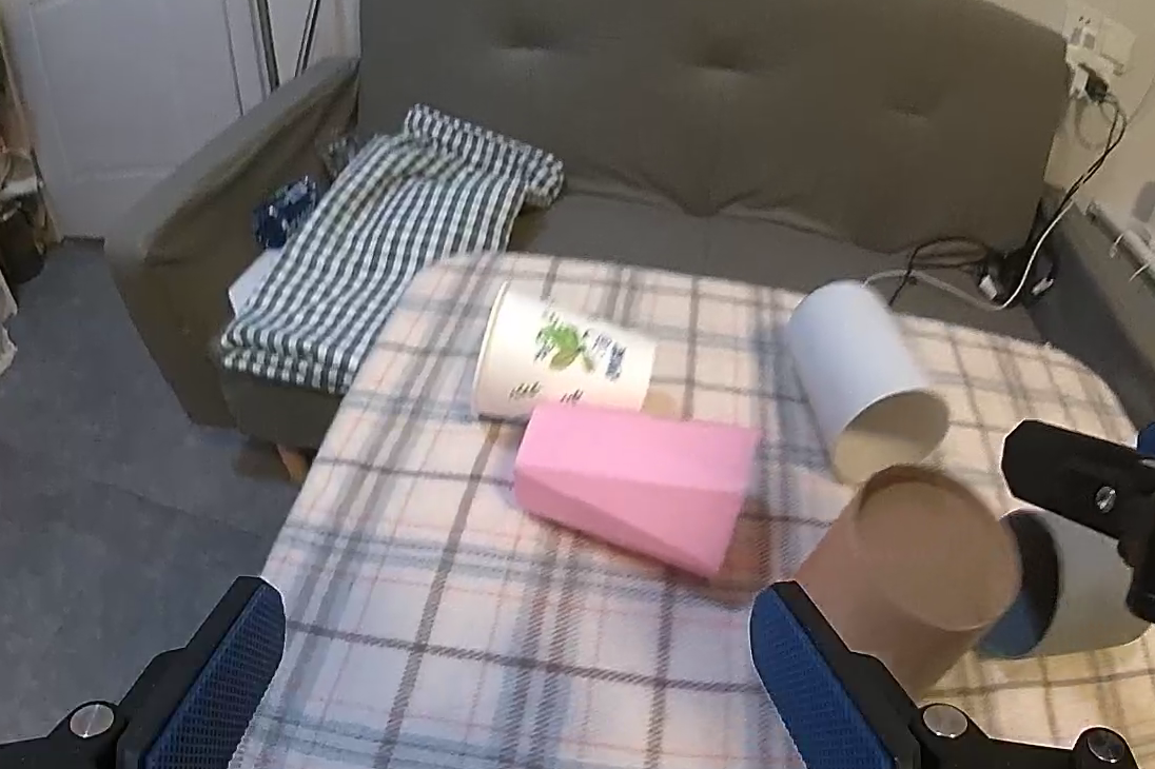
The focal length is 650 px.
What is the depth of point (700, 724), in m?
0.227
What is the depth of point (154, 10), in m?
1.027
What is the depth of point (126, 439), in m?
1.024
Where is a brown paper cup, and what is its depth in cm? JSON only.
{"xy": [911, 575], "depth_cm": 18.2}
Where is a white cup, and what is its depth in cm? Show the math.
Position in the image: (542, 352)
Opposite edges: (482, 347), (647, 391)
Size in pixels = sqrt((647 - 482)**2 + (391 - 347)**2) = 171 px
Physical size ~ 8.0 cm
Distance from the camera = focal length * physical size / size in pixels = 650 * 8.0 / 171 = 30.4 cm
